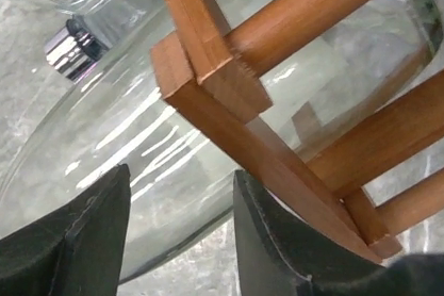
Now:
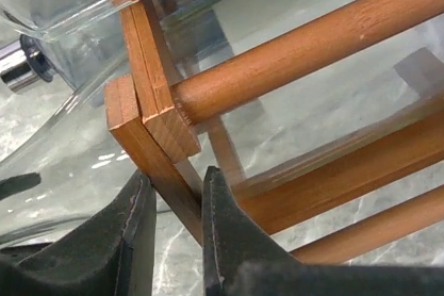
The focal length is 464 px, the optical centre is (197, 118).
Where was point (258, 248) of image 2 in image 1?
on the gripper
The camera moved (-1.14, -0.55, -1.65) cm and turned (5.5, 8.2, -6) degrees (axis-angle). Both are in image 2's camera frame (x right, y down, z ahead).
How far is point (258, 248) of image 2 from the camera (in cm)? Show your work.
Same point in image 1: it moves with the camera, so can't triangulate
Depth by eye ~ 8.3 cm
